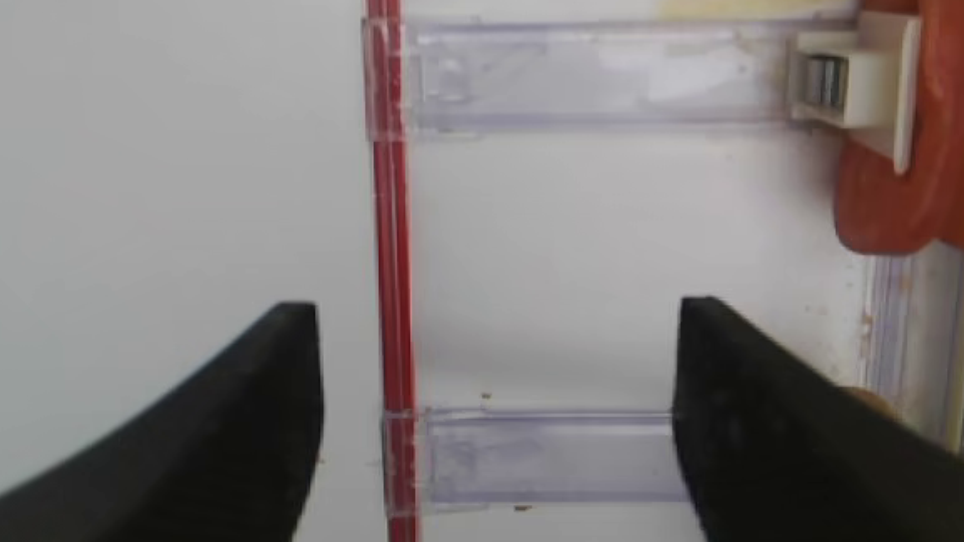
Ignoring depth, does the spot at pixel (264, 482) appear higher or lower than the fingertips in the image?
Lower.
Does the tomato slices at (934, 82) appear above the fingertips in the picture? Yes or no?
Yes.
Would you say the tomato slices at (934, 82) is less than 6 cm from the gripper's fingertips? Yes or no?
No.
